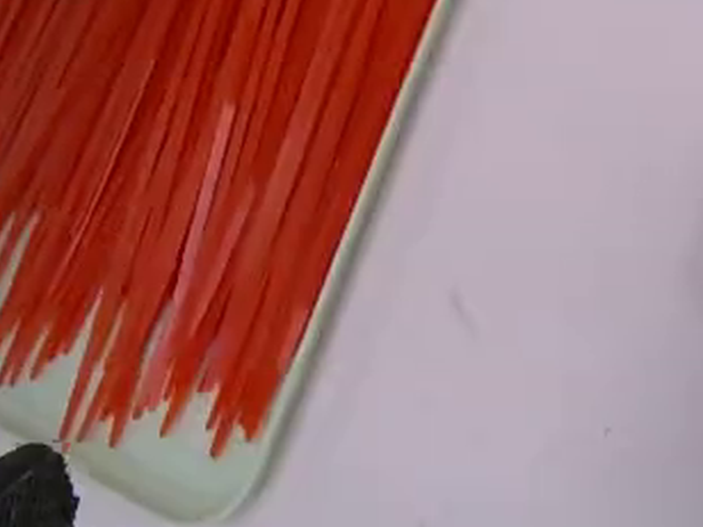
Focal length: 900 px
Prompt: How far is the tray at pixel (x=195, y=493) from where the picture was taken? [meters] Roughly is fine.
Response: I'd estimate 0.39 m.

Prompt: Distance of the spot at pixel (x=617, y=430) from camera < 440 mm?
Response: yes

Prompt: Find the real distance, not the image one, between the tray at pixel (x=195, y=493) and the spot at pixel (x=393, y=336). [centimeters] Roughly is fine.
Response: Roughly 10 cm in a straight line.

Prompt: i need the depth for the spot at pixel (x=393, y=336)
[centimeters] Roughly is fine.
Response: It's about 37 cm away.

